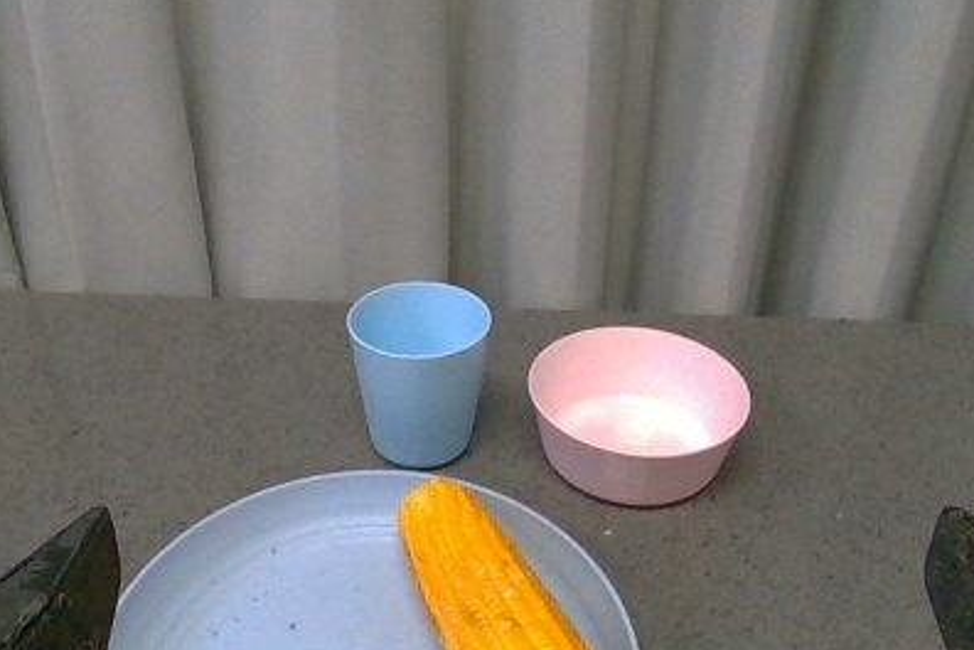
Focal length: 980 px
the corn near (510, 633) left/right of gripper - right
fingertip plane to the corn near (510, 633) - 8 in
